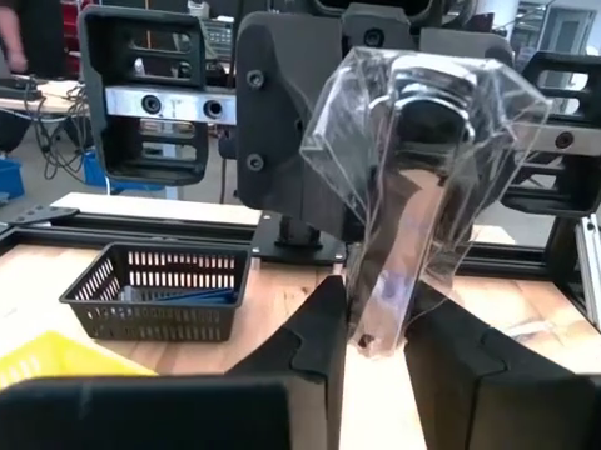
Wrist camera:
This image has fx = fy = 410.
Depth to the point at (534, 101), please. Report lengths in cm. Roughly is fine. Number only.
7
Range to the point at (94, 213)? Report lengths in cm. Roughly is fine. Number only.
64
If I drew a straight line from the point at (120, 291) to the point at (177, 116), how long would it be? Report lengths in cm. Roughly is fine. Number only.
37
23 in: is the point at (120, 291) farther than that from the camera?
no
